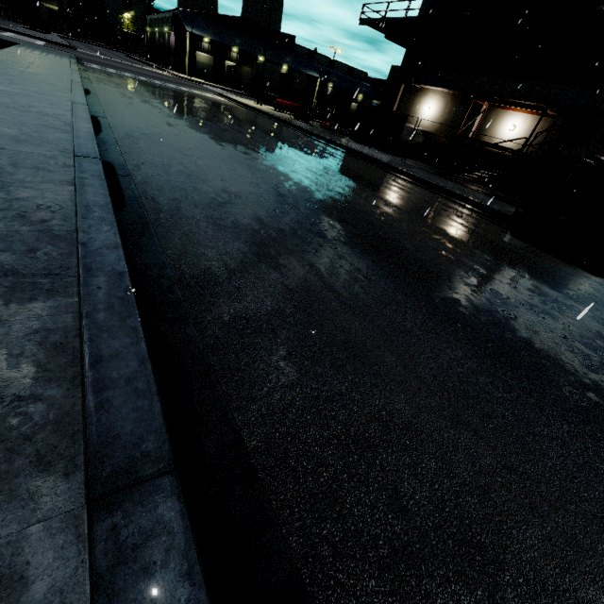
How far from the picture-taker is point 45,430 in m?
1.37

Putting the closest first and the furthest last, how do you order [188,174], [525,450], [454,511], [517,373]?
[454,511] < [525,450] < [517,373] < [188,174]

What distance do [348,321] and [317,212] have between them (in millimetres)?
3474

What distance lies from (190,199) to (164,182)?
0.81 meters

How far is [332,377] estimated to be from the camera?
2.45 metres

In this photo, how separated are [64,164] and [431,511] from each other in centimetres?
554

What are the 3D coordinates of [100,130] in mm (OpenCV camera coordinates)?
(-4576, -3891, 6859)

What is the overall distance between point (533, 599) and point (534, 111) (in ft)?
81.0

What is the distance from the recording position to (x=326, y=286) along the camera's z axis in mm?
3646

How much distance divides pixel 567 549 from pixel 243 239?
4.09 meters

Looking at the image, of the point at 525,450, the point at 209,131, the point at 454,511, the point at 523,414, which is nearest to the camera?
the point at 454,511

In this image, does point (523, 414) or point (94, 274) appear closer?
point (94, 274)

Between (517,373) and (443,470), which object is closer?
(443,470)

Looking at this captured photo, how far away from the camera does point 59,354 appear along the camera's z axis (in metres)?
1.71

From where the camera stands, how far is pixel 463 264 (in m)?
5.58

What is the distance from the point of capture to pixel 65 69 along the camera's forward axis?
44.4ft

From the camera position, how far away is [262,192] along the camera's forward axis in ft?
20.5

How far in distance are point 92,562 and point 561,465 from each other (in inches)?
117

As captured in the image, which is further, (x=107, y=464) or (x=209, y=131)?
(x=209, y=131)

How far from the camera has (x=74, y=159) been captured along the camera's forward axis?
4.31 meters

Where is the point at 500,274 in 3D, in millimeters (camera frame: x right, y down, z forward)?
(3718, -521, 5652)

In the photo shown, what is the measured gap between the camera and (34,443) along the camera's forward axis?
52.0 inches

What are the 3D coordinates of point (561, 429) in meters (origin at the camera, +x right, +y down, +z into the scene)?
(2.22, 1.10, 2.59)
